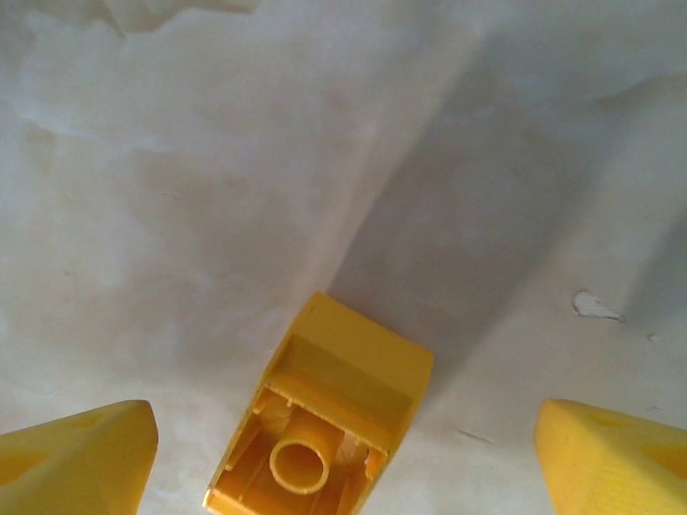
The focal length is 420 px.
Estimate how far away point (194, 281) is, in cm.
11.3
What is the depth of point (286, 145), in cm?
10.3
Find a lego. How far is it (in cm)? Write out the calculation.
Pixel: (322, 418)
Opposite edges: (253, 396), (388, 462)
Apparent size = √((388 − 253)² + (462 − 396)²) = 150 px
Real size ≈ 3.1 cm
Distance from the camera = focal length × real size ÷ apparent size = 420 × 3.1 ÷ 150 = 8.7 cm
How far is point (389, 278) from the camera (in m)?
0.103
